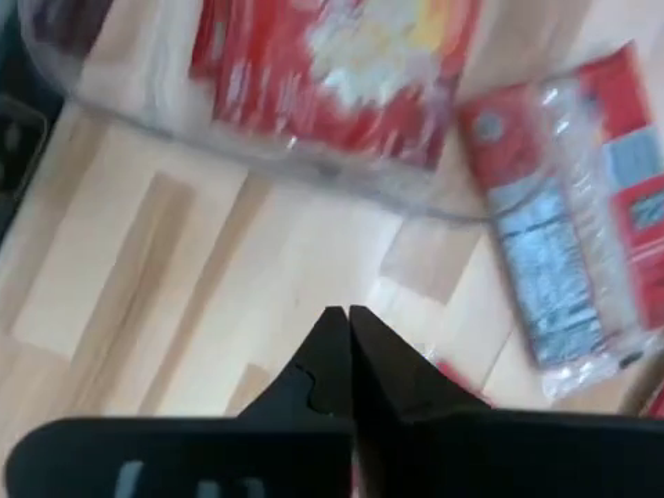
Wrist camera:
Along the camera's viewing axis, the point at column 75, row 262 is 21.4 centimeters out.
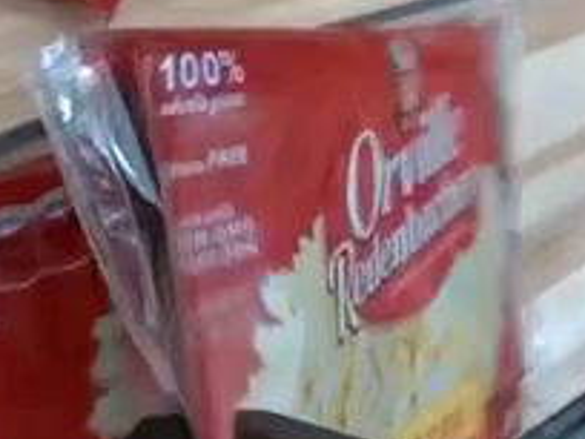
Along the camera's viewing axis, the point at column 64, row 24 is 22.9 centimeters out.
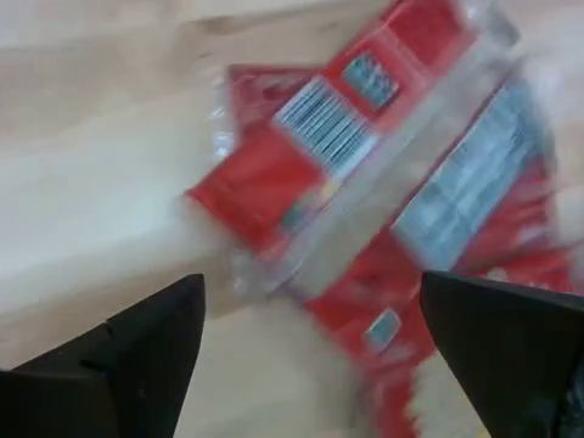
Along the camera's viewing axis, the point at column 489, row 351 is 8.0 centimeters out.
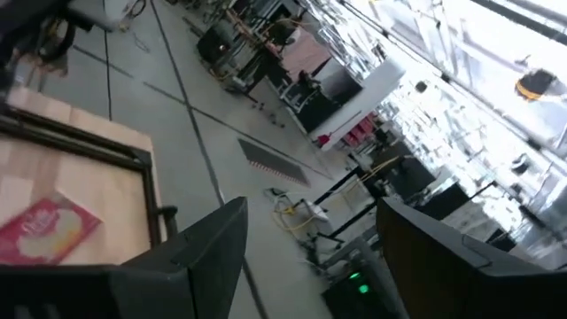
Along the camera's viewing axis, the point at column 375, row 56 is 515.8 centimeters out.
